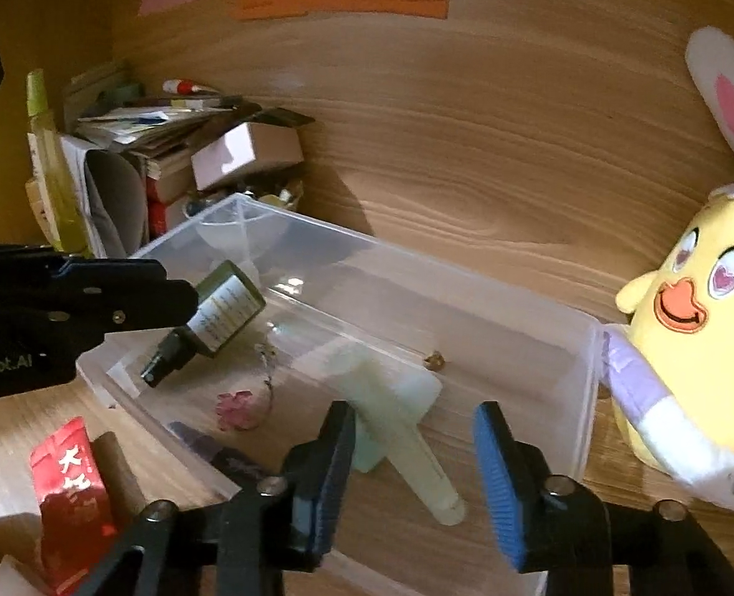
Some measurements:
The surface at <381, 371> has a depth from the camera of 241 mm.
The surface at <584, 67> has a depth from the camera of 192 mm.
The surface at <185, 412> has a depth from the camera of 213 mm.
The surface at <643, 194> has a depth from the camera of 217 mm.
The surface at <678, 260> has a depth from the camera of 163 mm.
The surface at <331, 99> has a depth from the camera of 297 mm.
